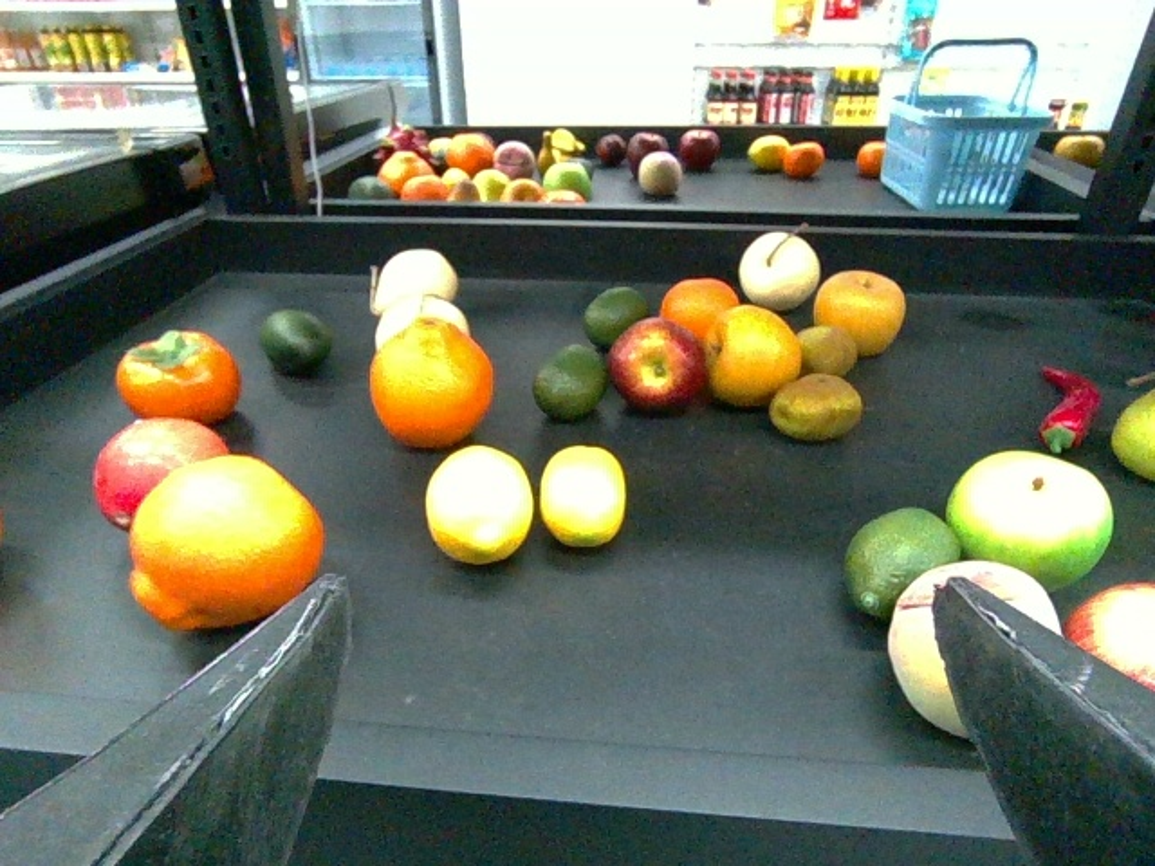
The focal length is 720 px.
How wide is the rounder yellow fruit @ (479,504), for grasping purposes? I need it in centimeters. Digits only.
7.0
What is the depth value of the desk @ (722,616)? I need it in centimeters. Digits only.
43.4
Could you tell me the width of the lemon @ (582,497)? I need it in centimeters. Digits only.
5.9
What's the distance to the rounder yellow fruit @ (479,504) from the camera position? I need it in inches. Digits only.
17.6
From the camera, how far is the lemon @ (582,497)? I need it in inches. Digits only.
18.6
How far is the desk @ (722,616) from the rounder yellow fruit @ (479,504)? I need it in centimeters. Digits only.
16.3
